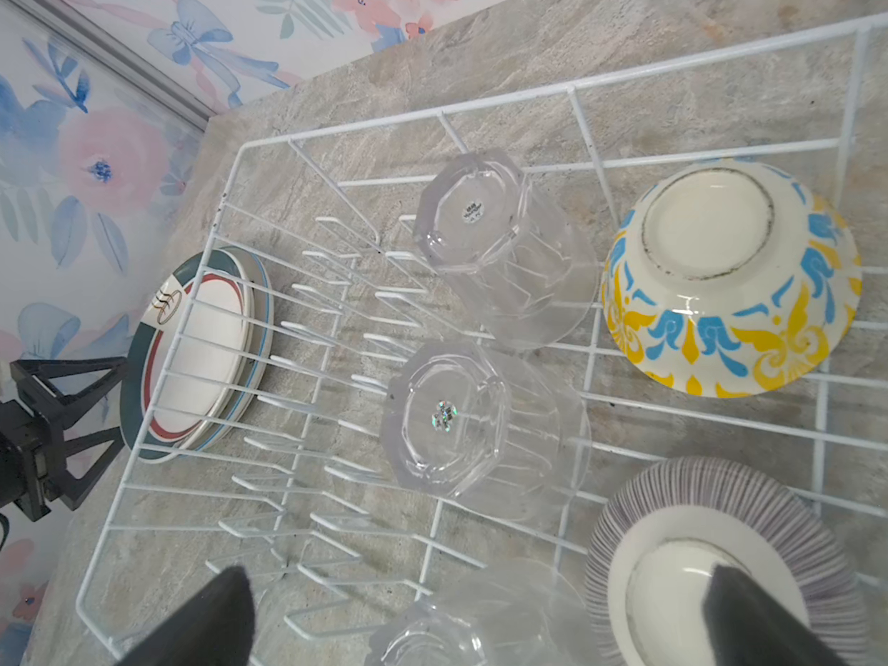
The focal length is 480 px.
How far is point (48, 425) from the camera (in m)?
0.37
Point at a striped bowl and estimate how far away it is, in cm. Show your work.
Position in the image: (706, 484)
Opposite edges: (600, 660), (825, 526)
Size in pixels = sqrt((825 - 600)^2 + (660 - 526)^2) = 262 px
Actual size ≈ 10.3 cm
Depth = focal length * actual size / size in pixels = 480 * 10.3 / 262 = 18.9 cm
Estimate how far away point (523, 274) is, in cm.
24.0
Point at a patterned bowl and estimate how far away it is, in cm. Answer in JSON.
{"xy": [733, 306], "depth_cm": 20.3}
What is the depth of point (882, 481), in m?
0.22
